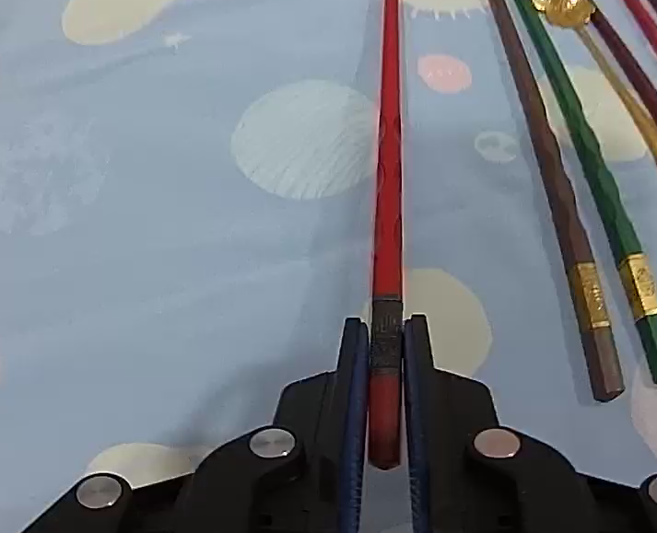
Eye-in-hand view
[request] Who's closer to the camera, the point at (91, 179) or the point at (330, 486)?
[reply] point at (330, 486)
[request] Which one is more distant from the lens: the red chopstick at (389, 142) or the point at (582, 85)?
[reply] point at (582, 85)
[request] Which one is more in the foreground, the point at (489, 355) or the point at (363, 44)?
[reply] point at (489, 355)
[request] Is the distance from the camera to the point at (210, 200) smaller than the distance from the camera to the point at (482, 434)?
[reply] no
